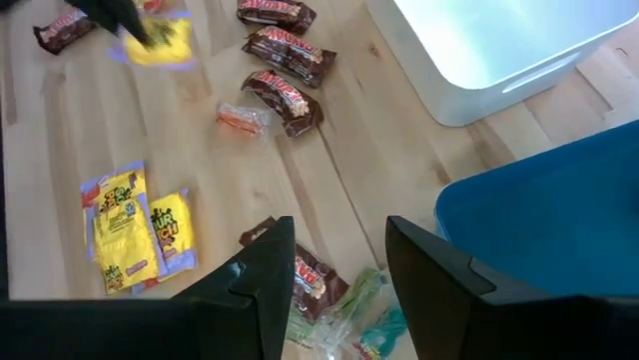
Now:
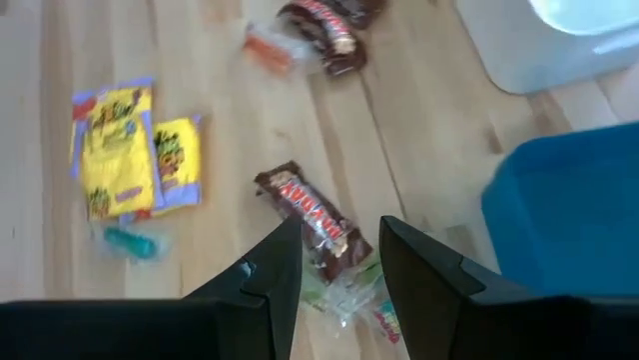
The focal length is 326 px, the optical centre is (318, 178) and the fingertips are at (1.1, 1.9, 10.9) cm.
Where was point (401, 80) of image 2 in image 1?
[355, 128]
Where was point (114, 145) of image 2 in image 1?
[119, 226]
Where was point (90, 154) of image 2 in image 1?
[100, 237]
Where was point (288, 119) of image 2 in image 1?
[262, 180]
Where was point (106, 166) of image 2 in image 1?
[115, 245]
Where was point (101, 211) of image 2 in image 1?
[116, 285]
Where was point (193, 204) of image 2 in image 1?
[191, 268]
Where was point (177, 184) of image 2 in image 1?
[176, 252]
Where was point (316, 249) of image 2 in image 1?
[297, 295]
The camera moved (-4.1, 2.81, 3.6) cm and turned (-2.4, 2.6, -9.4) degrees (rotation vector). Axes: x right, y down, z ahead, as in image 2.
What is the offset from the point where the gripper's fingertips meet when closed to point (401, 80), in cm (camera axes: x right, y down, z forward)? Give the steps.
In image 1: (355, 128)
Lens distortion: small
Corrected for the turn = (355, 128) rotated by (2.4, -2.6, 9.4) degrees = (349, 120)
Disparity in x = 349 - 401 = -52 px
Pixels from centre = 349 - 318 = 31 px
Depth = (focal length * move right - pixels from centre * move ahead) / disparity = (326 * (-4.1) - 31 * 3.6) / (-52) = (-1336.6 - 111.6) / (-52) = -1448.2 / (-52) = 27.9 cm
Right of the camera = (x - centre x) * depth / focal length = (401 - 318) * 27.9 / 326 = 7.1 cm
Down from the camera = (y - centre y) * depth / focal length = (80 - 178) * 27.9 / 326 = -8.4 cm
Offset = (right, down, depth) - fingertips = (7.1, -8.4, 27.9) - (1.1, 1.9, 10.9) = (6.0, -10.3, 17.0) cm
Would closing now pinch that exact spot? no
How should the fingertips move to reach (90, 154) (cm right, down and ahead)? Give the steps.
In image 1: (100, 237)
Lens distortion: small
Corrected for the turn = (100, 237) rotated by (2.4, -2.6, 9.4) degrees = (73, 186)
Disparity in y = 186 - 154 = 32 px
Pixels from centre = 186 - 178 = 8 px
Depth = (focal length * move down - pixels from centre * move ahead) / disparity = (326 * 2.81 - 8 * 3.6) / 32 = (916.06 - 28.8) / 32 = 887.26 / 32 = 27.7 cm
Right of the camera ≈ -19.6 cm
Down from the camera ≈ -2.0 cm
Offset = (right, down, depth) - fingertips = (-19.6, -2.0, 27.7) - (1.1, 1.9, 10.9) = (-20.7, -3.9, 16.8) cm
Would closing now pinch that exact spot? no
